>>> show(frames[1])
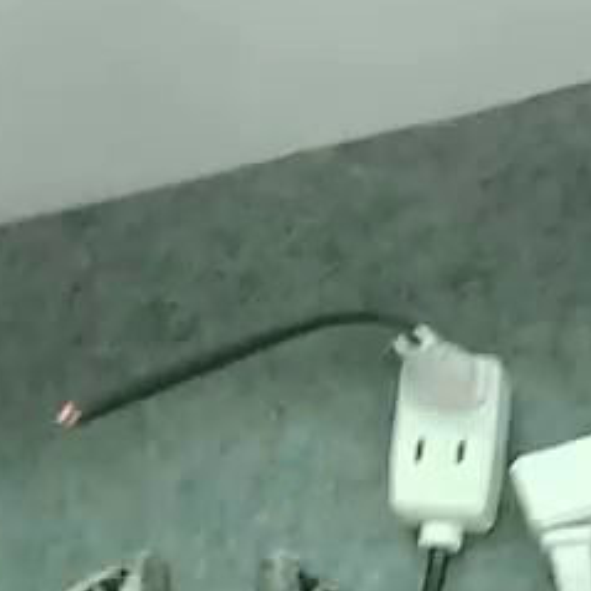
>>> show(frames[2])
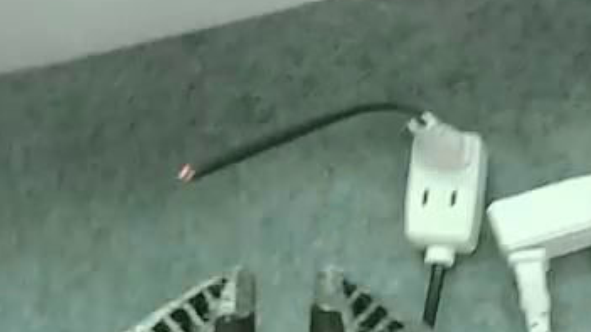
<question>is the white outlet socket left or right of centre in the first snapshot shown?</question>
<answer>right</answer>
